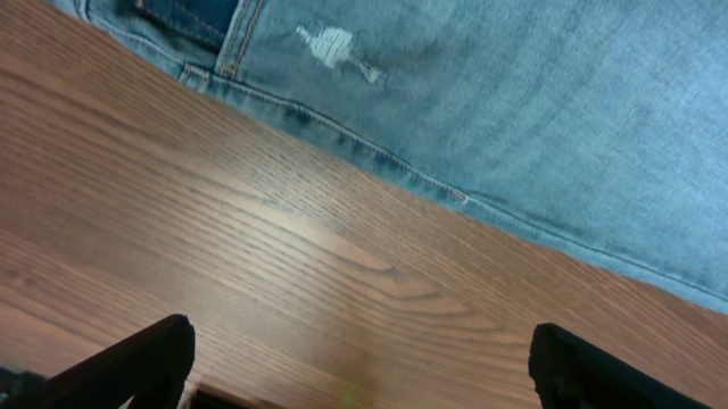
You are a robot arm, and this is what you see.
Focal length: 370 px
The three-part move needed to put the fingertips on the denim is 9.1 centimeters right, 3.2 centimeters up and 12.7 centimeters forward.
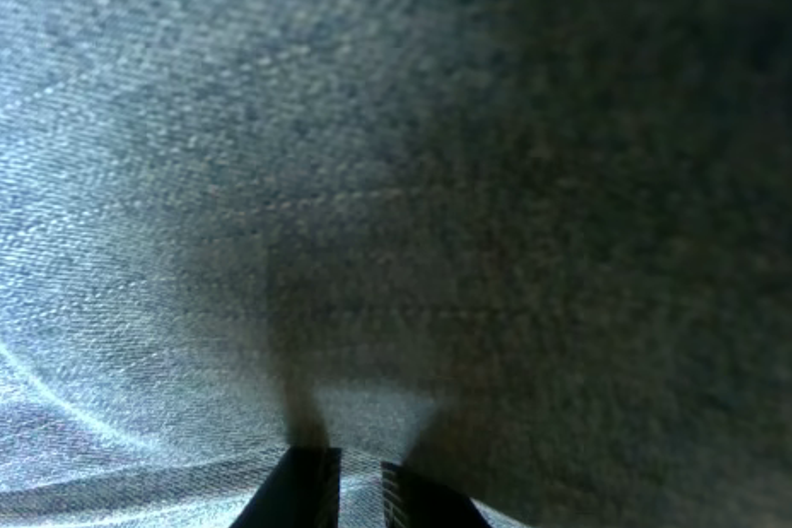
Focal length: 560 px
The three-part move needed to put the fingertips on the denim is 0.9 centimeters right, 4.8 centimeters up and 1.0 centimeters back.
